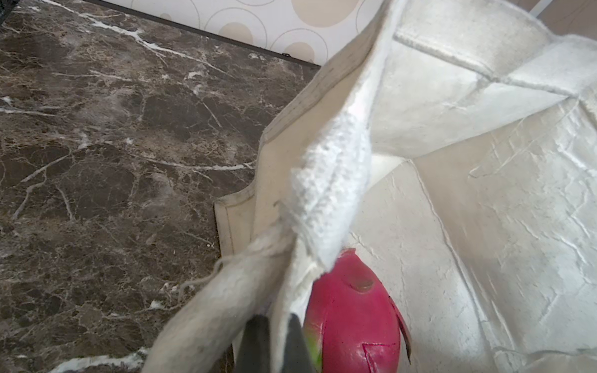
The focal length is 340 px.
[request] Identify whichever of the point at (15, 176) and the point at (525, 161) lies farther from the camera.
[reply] The point at (15, 176)
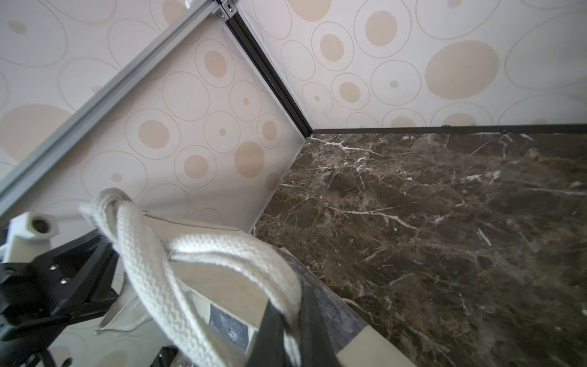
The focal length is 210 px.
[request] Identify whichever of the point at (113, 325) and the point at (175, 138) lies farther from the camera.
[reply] The point at (175, 138)
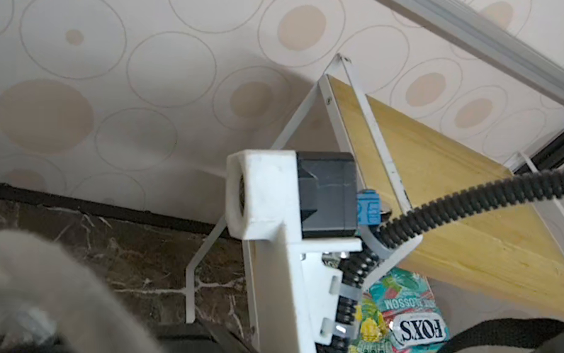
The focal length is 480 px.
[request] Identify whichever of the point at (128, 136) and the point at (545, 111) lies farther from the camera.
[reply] The point at (545, 111)
